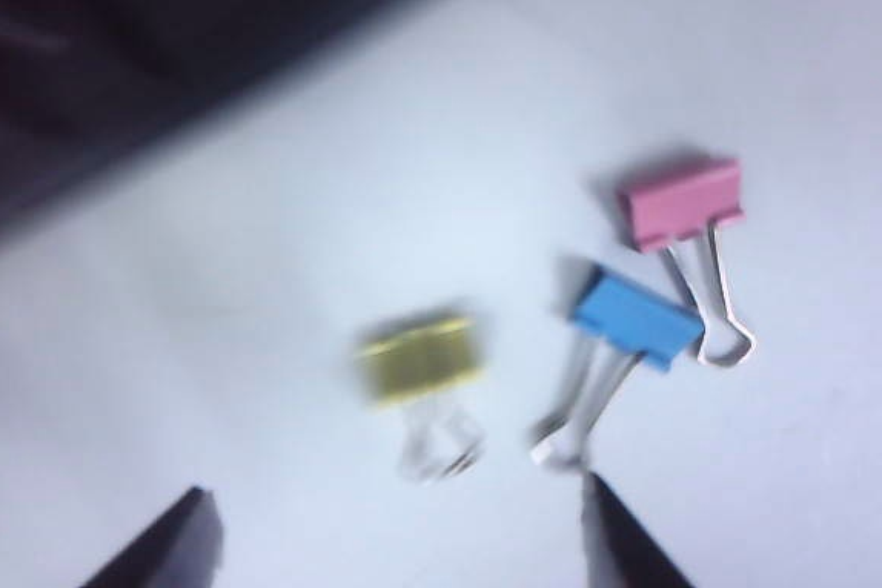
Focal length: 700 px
Input: Tell me the gap between the fingertips and the pale-yellow clip at <418, 360>.
Output: 6.5 cm
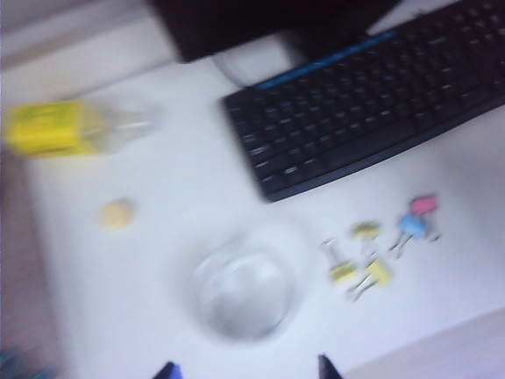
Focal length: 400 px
Input: Tell me the gap between the fingertips and the box at <245, 293>.
Output: 34.6 cm
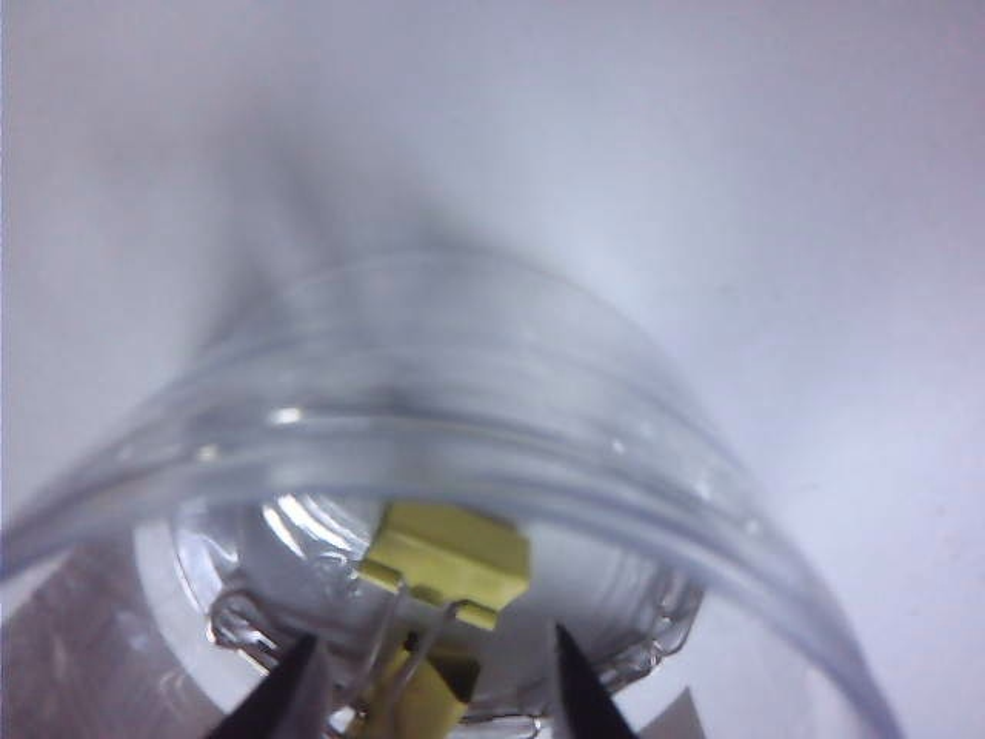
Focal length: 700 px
Input: Tell me the gap between the fingertips and the yellow clip at <450, 562>.
Output: 1.8 cm
